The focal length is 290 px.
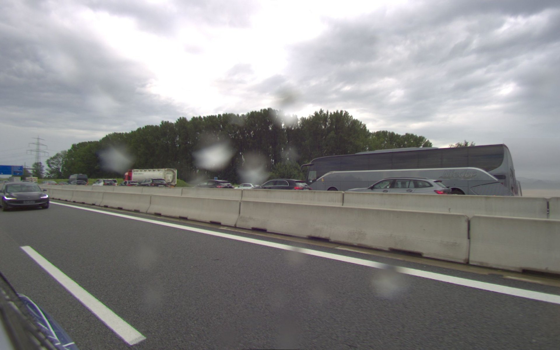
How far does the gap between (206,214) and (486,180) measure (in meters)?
15.4

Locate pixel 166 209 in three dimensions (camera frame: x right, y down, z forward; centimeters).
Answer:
(-448, 141, 1191)

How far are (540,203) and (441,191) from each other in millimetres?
3419

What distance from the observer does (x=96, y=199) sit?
692 inches

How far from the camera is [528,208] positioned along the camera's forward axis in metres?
7.86

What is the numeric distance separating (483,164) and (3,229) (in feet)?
70.9

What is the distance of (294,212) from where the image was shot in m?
7.60

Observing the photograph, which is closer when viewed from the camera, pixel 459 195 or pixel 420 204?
pixel 459 195

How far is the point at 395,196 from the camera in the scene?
10.2 metres

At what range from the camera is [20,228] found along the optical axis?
9.35 meters

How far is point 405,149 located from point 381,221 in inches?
589

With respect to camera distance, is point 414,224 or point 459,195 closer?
point 414,224

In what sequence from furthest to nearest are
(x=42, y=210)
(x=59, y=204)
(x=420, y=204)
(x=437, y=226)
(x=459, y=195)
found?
1. (x=59, y=204)
2. (x=42, y=210)
3. (x=420, y=204)
4. (x=459, y=195)
5. (x=437, y=226)

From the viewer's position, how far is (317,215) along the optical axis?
278 inches

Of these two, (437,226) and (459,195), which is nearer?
(437,226)

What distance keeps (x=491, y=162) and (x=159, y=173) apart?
46.6m

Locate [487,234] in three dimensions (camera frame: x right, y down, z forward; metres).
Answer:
(3.54, 0.99, 4.88)

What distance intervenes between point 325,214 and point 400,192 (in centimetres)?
633

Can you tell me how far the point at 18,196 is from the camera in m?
16.8

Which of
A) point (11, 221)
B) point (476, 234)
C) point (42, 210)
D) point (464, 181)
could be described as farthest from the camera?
point (464, 181)

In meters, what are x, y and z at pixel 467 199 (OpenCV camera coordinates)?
(5.82, 0.74, 8.83)

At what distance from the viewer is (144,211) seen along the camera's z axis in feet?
42.6

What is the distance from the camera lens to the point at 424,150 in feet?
60.7
